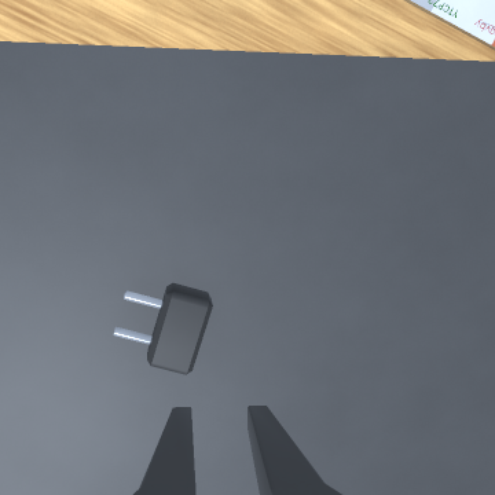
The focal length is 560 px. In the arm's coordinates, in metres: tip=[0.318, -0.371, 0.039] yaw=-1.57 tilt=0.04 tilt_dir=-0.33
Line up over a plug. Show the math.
Plug: at (173, 327)
Spot straight below the gripper: (196, 273)
Error right in the picture ≈ -0.011 m
Error up in the picture ≈ -0.021 m
Picture right, in the arm's axes = (cos(yaw), sin(yaw)) = (cos(-1.57), sin(-1.57)) = (0.001, -1.000)
Picture up, in the arm's axes = (-sin(yaw), cos(yaw)) = (1.000, 0.001)
Move = error right × picture right + error up × picture up = -0.011 × (0.001, -1.000) + (-0.021) × (1.000, 0.001) = (-0.021, 0.011) m
Target = tip + move = (0.318, -0.371) + (-0.021, 0.011) = (0.297, -0.360) m
Distance to move = √((-0.021)² + 0.011²) = 0.024 m
Already lined up (within 0.02 m)? 0.024 ≥ 0.02, so no
